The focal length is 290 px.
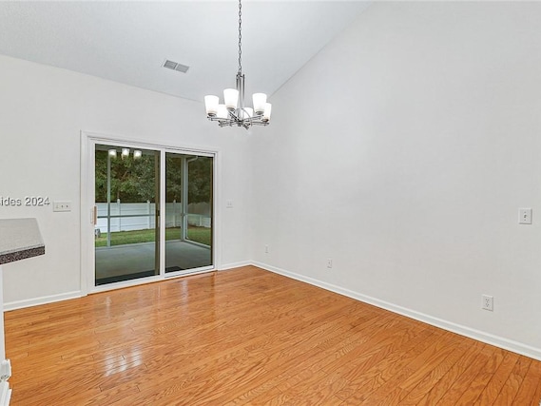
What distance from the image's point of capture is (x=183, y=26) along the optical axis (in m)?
3.44

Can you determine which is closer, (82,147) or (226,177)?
(82,147)

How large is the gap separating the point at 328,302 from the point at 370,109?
8.06ft

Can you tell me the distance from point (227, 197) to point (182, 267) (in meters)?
1.41

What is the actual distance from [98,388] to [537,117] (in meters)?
3.94

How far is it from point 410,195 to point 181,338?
2.78 meters

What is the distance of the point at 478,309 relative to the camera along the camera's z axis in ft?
8.80

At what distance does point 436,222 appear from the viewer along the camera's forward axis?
2976 mm

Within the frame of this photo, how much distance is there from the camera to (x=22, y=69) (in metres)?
3.44

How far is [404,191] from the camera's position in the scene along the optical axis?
3235 mm

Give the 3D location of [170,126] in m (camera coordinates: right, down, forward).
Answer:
(-1.54, -1.17, 4.55)

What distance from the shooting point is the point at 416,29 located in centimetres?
313

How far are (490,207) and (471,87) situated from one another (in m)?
1.15

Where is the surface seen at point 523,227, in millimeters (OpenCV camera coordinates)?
(2159, 212, 2419)

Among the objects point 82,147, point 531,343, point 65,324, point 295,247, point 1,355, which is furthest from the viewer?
point 295,247

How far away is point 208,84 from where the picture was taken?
4.46 metres

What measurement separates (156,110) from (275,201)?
230cm

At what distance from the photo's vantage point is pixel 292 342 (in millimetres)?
2655

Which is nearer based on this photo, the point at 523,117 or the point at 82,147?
the point at 523,117

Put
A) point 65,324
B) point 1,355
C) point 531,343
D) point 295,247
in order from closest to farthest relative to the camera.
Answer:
point 1,355, point 531,343, point 65,324, point 295,247

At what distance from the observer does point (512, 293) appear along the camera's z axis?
2481mm

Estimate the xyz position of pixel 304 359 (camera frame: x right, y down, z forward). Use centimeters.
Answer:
(28, 129, 238)

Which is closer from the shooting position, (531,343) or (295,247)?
(531,343)
